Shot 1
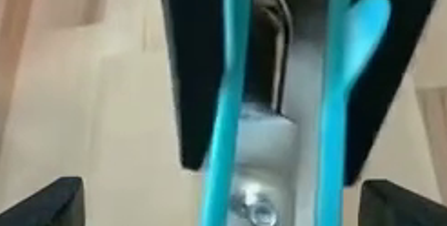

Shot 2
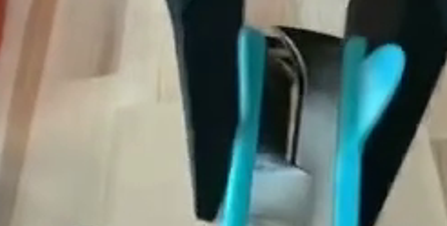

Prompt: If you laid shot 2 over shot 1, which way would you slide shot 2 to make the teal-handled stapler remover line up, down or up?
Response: up

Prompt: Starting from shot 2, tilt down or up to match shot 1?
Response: down

